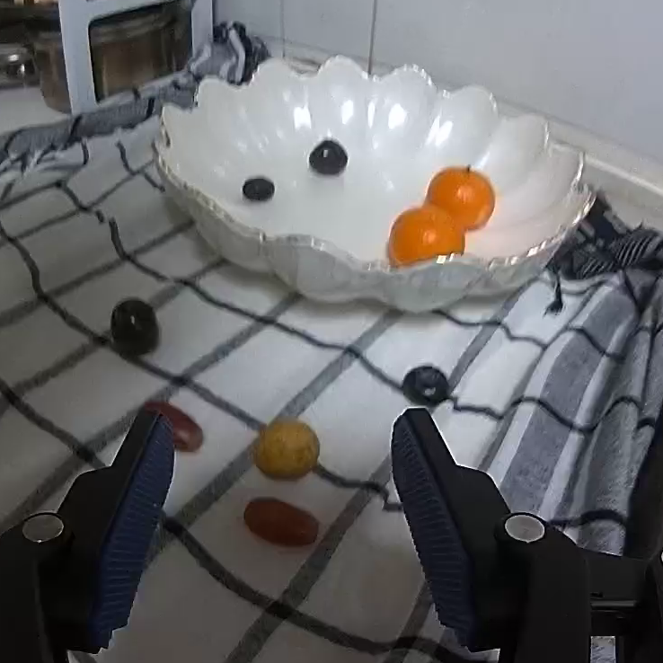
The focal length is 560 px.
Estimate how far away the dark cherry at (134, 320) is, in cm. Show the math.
Real span ~ 2.9 cm
Opposite edges: (134, 298), (134, 355)
Apparent span = 355 - 298 = 57 px
Depth = focal length * real span / apparent span = 560 * 2.9 / 57 = 28.5 cm
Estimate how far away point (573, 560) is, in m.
0.065
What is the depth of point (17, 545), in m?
0.069
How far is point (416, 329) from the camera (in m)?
0.296
